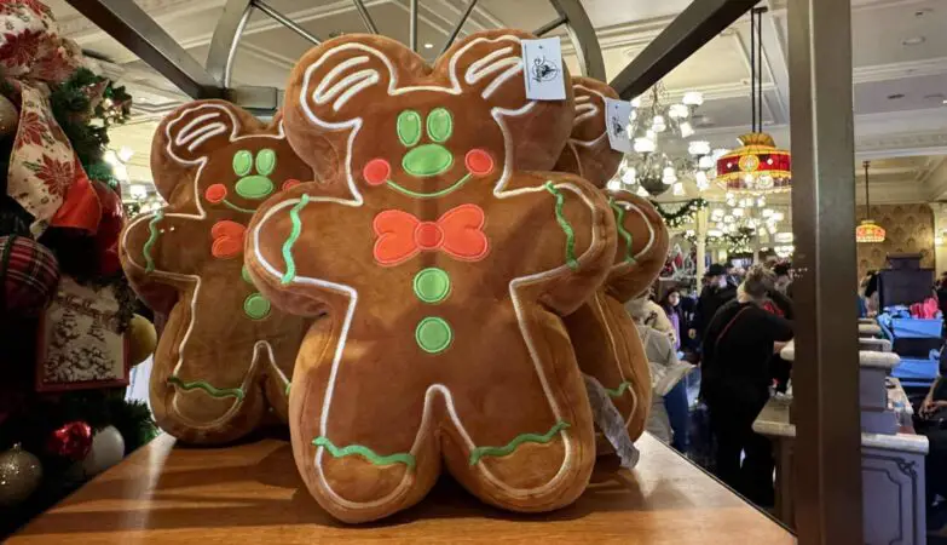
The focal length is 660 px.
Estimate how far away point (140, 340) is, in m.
1.013
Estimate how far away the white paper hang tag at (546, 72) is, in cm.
60.1
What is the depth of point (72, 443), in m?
0.769
